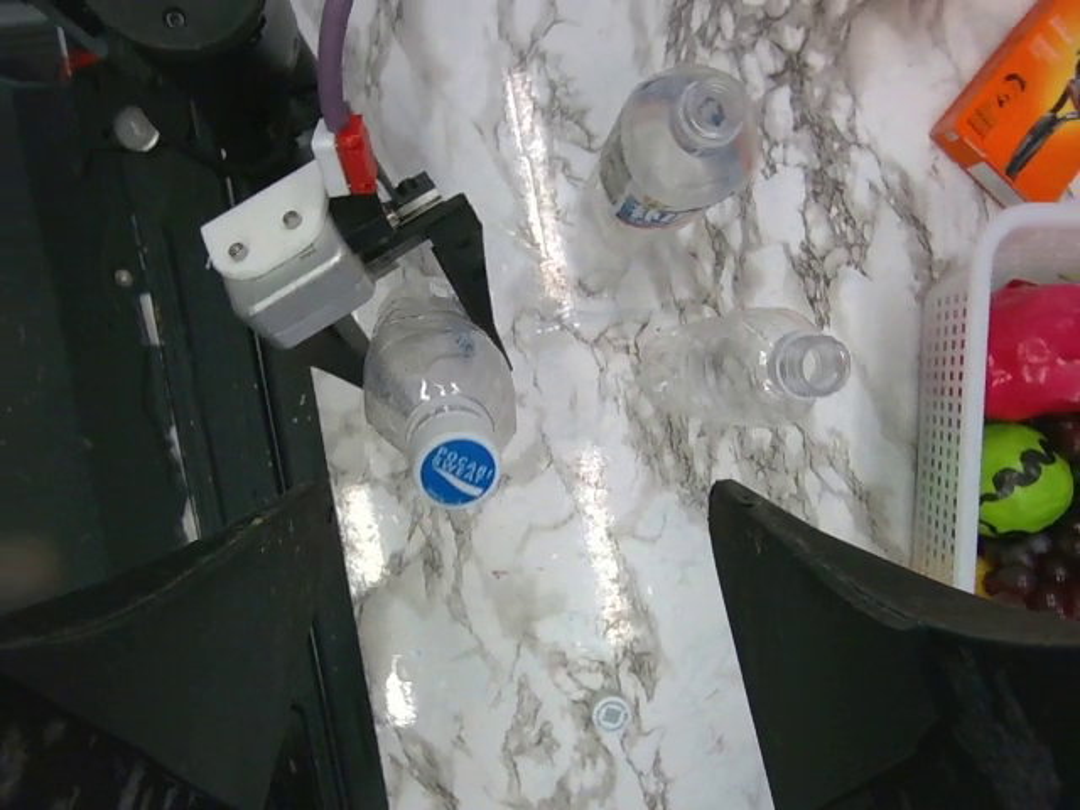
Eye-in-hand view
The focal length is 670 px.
Q1. Find the real distance, not the image one, between the whitish round plastic cap located at [451, 451] and the labelled bottle located at [680, 147]. No need to be exact.
A1. 20cm.

Q2. check: width of the whitish round plastic cap located at [451, 451] < 6cm?
A2. Yes.

